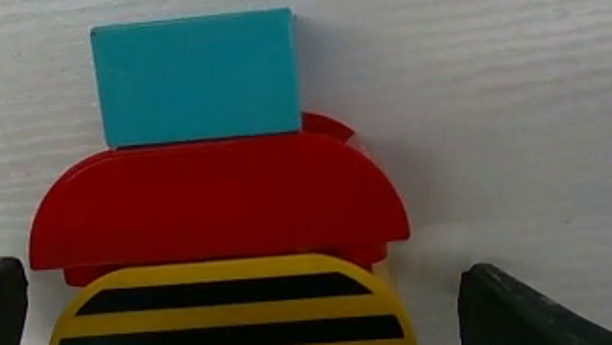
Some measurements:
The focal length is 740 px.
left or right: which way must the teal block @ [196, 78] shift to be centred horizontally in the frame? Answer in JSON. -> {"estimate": "right"}
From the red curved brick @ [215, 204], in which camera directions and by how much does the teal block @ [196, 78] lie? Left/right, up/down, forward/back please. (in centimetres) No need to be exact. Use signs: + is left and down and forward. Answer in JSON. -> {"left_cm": 0, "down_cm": -2, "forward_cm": 0}
